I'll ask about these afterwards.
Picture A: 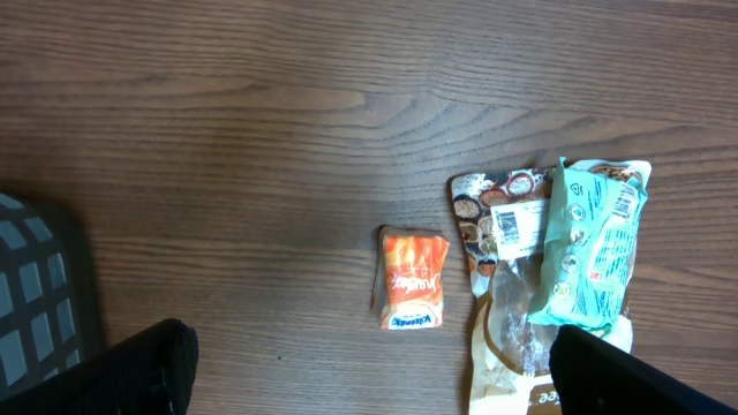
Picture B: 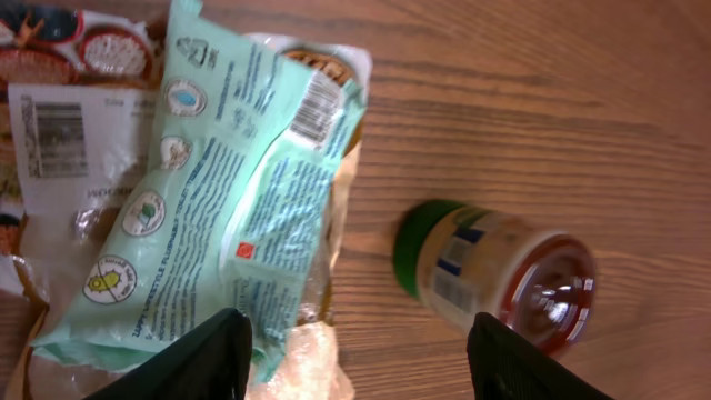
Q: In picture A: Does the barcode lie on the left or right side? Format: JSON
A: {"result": "right"}
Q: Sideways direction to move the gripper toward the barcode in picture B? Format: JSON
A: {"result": "left"}
